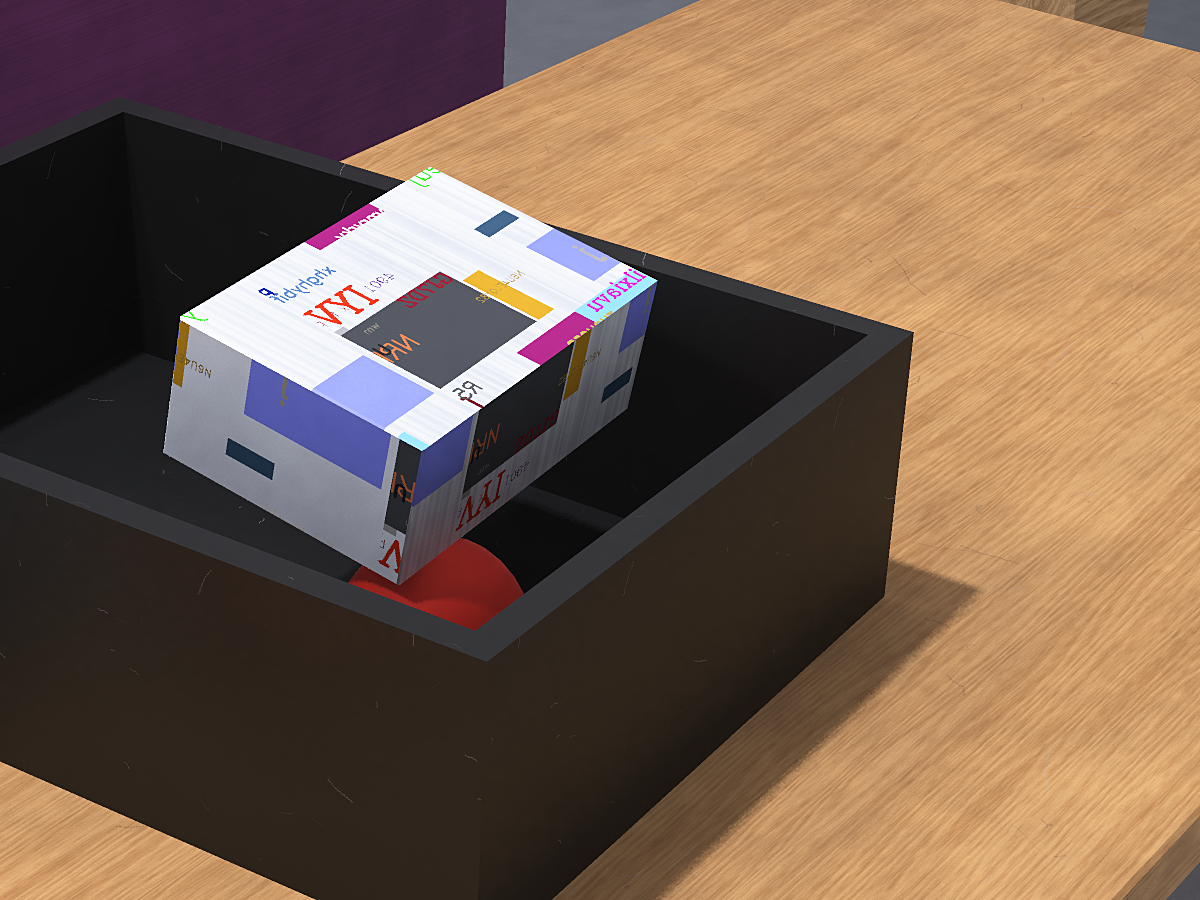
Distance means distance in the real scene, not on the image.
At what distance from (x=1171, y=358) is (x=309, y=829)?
593mm

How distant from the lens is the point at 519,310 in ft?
3.559

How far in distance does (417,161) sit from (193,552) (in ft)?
2.128

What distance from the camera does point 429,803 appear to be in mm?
947

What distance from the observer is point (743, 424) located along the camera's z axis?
1.183 m

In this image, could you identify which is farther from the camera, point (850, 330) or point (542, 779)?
point (850, 330)

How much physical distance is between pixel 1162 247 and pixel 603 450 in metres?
0.433

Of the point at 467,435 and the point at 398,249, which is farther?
the point at 398,249

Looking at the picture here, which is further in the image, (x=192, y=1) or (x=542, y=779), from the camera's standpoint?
(x=192, y=1)

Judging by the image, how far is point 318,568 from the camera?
118.5 cm

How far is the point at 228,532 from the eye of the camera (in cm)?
120.8

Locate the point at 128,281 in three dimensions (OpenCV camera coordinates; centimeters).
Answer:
(-21.7, -7.7, 133.9)

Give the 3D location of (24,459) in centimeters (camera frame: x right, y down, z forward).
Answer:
(-24.8, 0.4, 125.4)

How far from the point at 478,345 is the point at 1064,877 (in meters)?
0.283

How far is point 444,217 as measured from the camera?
44.40 inches

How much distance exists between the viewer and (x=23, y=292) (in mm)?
1277

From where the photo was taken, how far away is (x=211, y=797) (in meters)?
1.003
